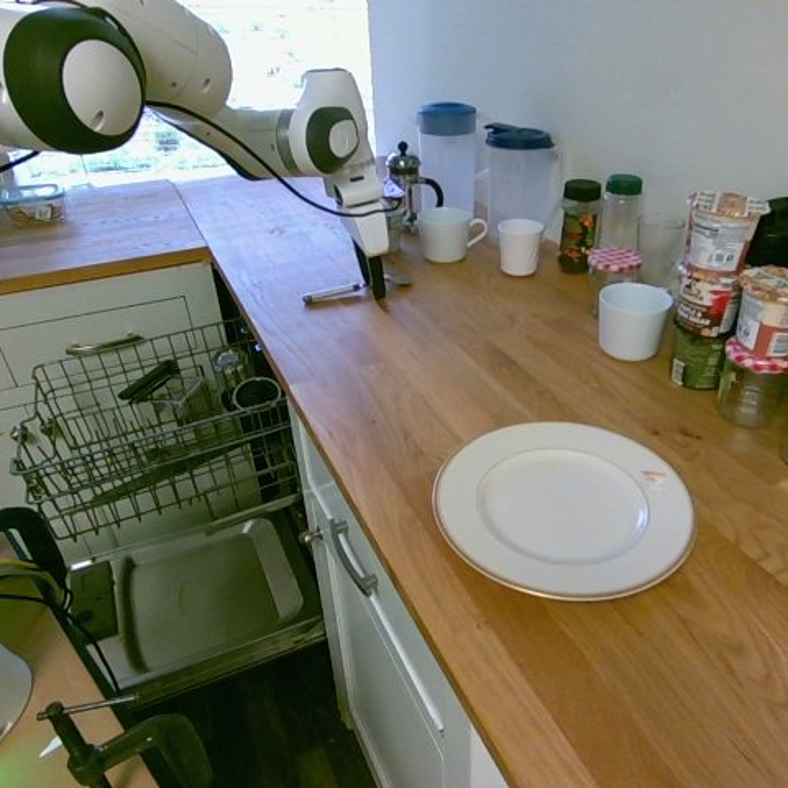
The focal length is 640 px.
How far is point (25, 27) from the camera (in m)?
0.472
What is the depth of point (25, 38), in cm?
46.9
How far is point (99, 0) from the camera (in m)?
0.545
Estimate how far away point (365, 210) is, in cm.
94.4
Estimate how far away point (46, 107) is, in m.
0.480
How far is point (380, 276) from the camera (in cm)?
104.1
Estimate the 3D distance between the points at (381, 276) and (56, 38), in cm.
60.0
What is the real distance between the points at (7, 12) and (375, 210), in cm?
50.9
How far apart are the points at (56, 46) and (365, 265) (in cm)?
66.5
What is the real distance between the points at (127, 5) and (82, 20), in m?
0.092
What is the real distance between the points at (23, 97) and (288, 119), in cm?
40.8
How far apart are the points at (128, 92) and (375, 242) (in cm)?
46.8
